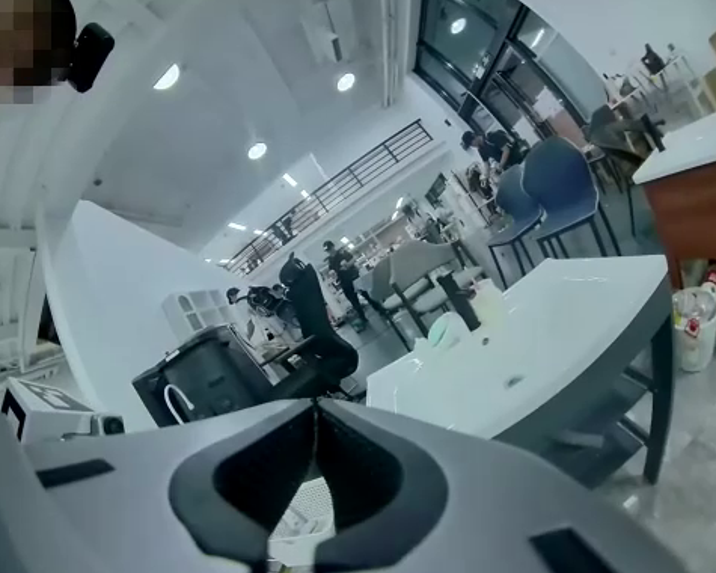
Operator: Is the distance from the camera to the point at (377, 210) smaller than the distance from the camera to the soap near (443, 335)?
(A) Yes (B) No
Robot: B
Operator: What's the as-the-crow-flies distance from the point at (348, 160) to the soap near (443, 335)?
(A) 13.5ft (B) 21.8ft
Robot: B
Operator: What's the depth to the point at (348, 160)?
(A) 38.7ft (B) 19.9ft
Robot: B
Operator: What's the depth of the point at (424, 112) in this frame?
(A) 17.3ft (B) 25.0ft
Robot: A
Operator: How far from the camera would you say the point at (439, 142) is?
(A) 18.4ft (B) 33.1ft (C) 10.2ft
Robot: A
Operator: Depth to the point at (134, 293), please.
(A) 1.9ft (B) 6.5ft (C) 3.5ft
Robot: B
Operator: From where this photo was taken, how far away is the point at (437, 177)?
(A) 42.6ft (B) 20.6ft
Robot: B
